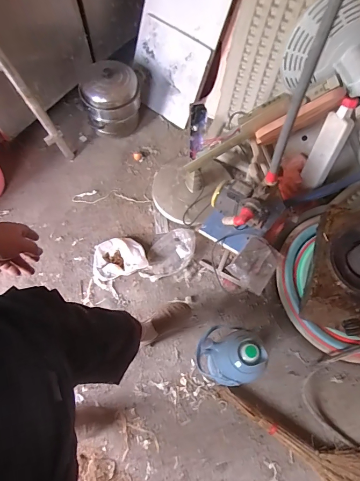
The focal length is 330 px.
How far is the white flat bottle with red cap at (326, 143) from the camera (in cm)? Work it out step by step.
Edges: (350, 97), (306, 189)
Physical size ~ 36.7 cm
Size in pixels = sqrt((350 - 306)**2 + (189 - 97)**2) = 102 px
Depth = focal length * physical size / size in pixels = 330 * 36.7 / 102 = 118.7 cm
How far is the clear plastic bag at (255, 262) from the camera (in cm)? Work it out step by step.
Edges: (273, 247), (238, 286)
Physical size ~ 17.1 cm
Size in pixels = sqrt((273 - 238)**2 + (286 - 247)**2) = 52 px
Depth = focal length * physical size / size in pixels = 330 * 17.1 / 52 = 108.5 cm
